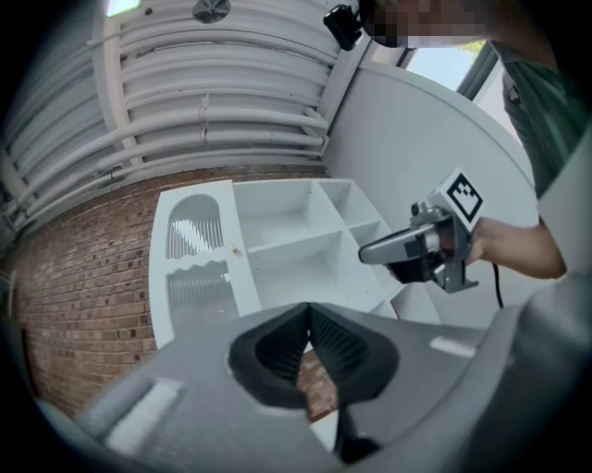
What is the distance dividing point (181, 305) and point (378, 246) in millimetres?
474

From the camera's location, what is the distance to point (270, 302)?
57.3cm

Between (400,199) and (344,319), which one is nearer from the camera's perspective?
(344,319)

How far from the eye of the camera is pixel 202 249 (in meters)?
0.38

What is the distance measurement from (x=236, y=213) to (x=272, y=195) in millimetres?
291

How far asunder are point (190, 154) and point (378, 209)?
5.255 feet

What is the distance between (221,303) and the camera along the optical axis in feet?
1.08

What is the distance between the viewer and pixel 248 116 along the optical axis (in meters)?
0.78

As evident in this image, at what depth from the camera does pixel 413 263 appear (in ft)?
0.55

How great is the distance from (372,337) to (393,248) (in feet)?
0.43

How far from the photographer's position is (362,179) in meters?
1.17

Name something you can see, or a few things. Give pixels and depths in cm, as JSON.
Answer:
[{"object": "door", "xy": [194, 268], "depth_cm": 34.2}]

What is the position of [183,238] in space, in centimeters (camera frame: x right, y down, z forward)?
(-38.0, 1.3, 37.9)

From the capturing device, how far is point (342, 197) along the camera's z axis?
0.94 meters

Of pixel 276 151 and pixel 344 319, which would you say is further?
pixel 276 151

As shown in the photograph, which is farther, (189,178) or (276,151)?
(276,151)

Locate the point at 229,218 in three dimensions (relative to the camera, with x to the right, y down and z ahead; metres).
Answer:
(-0.243, -0.057, 0.452)

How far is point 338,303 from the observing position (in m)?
0.65
